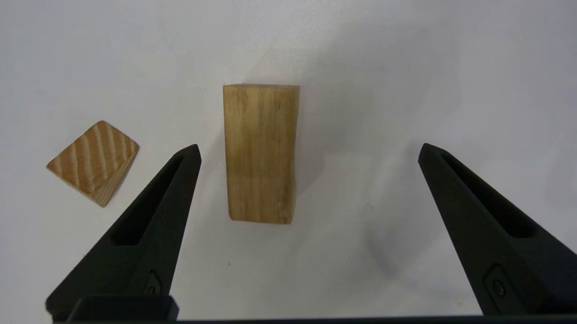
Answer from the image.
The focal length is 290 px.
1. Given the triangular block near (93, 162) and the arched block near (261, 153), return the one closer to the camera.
the arched block
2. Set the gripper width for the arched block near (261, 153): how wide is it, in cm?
3.0 cm
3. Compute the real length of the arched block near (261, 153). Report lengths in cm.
6.0 cm
